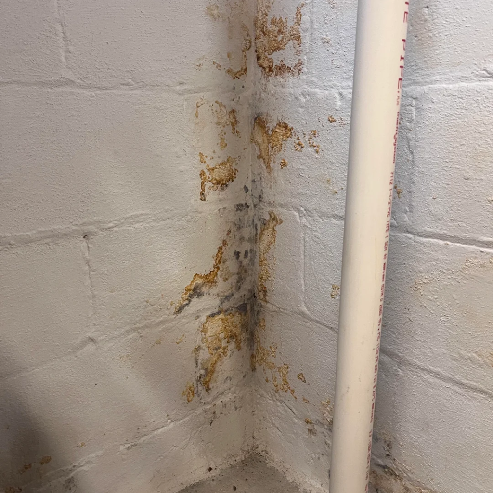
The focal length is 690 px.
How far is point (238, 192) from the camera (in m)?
1.38
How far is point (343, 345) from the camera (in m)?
1.17
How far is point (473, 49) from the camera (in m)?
1.05
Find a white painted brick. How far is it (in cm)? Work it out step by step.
Position in the image: (167, 269)
Opposite edges: (93, 291), (250, 243)
Size in the image = sqrt((250 - 93)^2 + (291 - 243)^2) = 164 px
True size ≈ 31.0 cm
Distance = focal length * true size / size in the image = 690 * 31.0 / 164 = 130.4 cm
